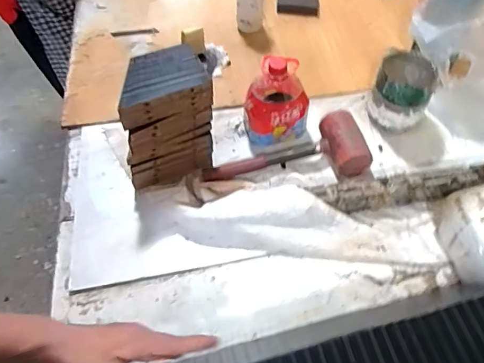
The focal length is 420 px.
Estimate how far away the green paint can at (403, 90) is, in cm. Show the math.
Endpoints: (418, 51), (384, 130)
True span ~ 15.6 cm
Apparent span = sqrt((418 - 384)**2 + (130 - 51)**2) = 86 px
Depth = focal length * true span / apparent span = 420 * 15.6 / 86 = 76.2 cm
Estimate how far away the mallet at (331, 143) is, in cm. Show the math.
Endpoints: (204, 181), (350, 113)
True span ~ 26.4 cm
Apparent span = sqrt((350 - 204)**2 + (181 - 113)**2) = 161 px
Depth = focal length * true span / apparent span = 420 * 26.4 / 161 = 68.9 cm
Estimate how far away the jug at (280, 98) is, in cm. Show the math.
Endpoints: (275, 55), (275, 150)
True span ~ 16.3 cm
Apparent span = 150 - 55 = 95 px
Depth = focal length * true span / apparent span = 420 * 16.3 / 95 = 72.1 cm
